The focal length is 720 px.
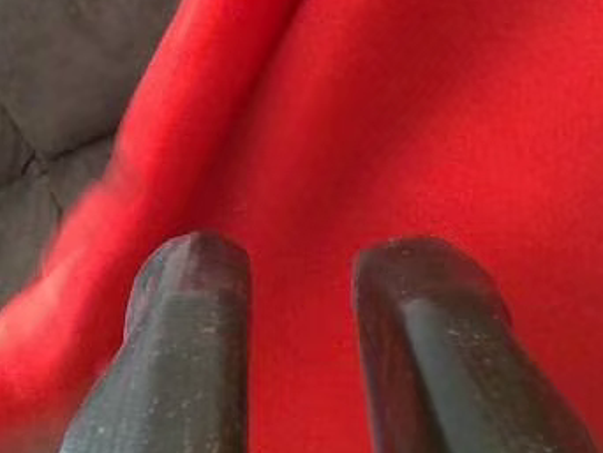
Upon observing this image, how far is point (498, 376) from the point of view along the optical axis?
65mm

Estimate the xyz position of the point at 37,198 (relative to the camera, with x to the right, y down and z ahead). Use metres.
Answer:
(-0.238, -0.026, 0.628)

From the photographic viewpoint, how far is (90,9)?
52.4 cm

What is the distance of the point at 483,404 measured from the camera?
62mm

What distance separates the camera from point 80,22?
53.0cm

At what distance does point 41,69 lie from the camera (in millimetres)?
557

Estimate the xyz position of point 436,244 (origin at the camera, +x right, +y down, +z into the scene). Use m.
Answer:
(0.016, 0.002, 0.088)

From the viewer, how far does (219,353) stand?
0.218 ft

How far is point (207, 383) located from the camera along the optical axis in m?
0.062

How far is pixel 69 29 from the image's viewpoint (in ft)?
1.752

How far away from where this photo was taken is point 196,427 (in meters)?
0.057
